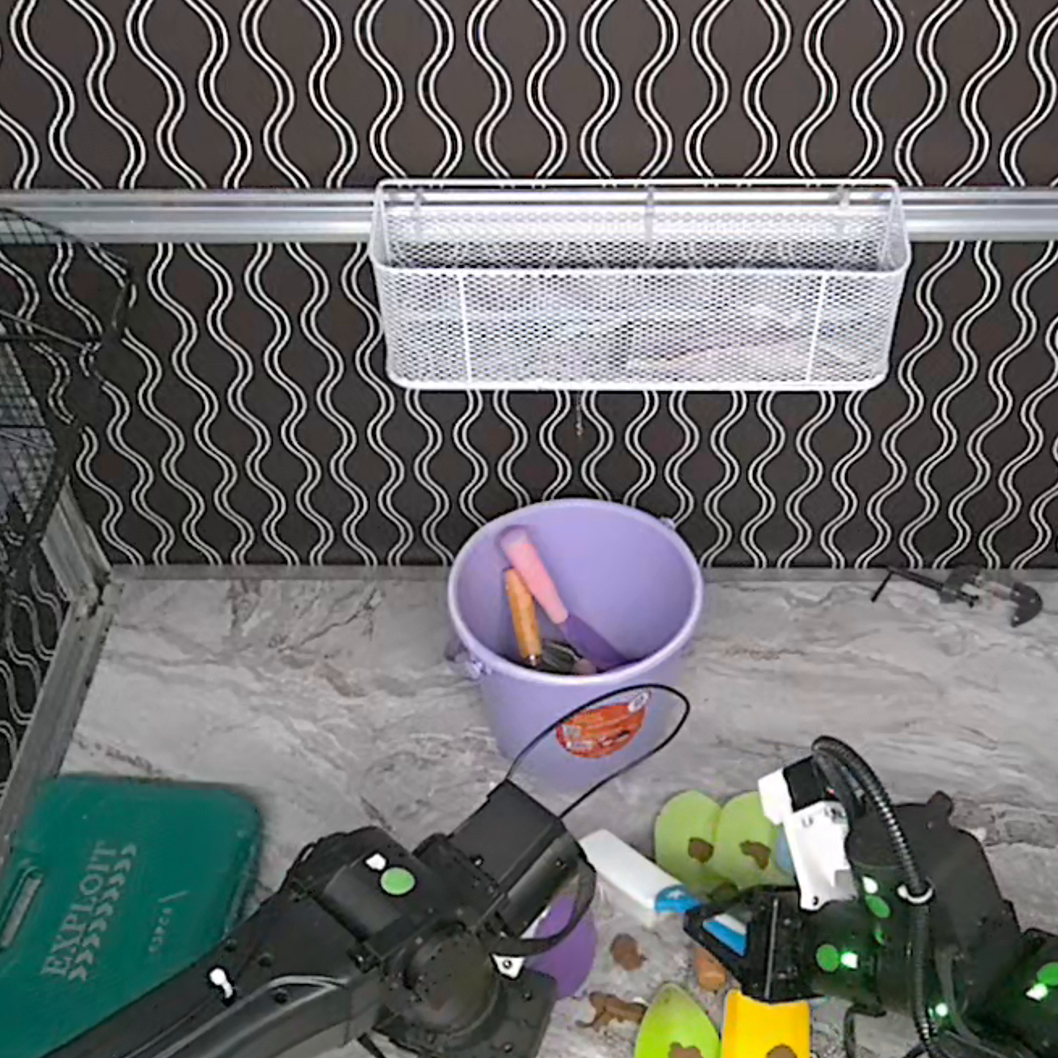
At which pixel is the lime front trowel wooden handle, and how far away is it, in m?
(525, 614), 1.041 m
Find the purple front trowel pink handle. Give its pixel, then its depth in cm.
(591, 645), 112.8 cm
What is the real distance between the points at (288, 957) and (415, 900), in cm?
6.4
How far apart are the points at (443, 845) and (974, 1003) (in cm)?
28.6
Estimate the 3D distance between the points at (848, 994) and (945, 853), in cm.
13.0
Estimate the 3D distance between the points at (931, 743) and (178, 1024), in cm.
78.6
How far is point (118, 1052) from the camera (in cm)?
47.1
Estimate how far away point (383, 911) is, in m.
0.546
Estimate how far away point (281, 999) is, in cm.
50.4
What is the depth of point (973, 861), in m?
0.618
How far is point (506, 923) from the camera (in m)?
0.632
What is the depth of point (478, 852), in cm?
62.0
